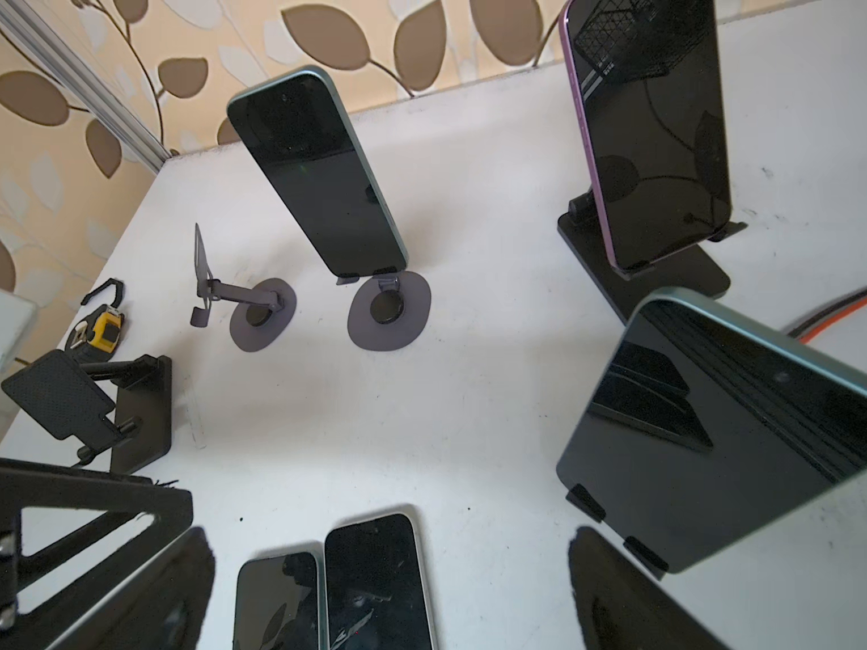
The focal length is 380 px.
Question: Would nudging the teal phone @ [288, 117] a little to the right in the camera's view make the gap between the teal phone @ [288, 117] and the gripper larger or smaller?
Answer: smaller

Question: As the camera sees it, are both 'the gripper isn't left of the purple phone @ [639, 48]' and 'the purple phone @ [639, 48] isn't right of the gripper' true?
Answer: no

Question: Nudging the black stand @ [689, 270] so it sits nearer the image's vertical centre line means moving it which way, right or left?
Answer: left

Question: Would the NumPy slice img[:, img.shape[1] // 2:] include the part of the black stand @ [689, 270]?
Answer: yes

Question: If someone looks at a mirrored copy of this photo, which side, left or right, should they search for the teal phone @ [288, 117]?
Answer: right

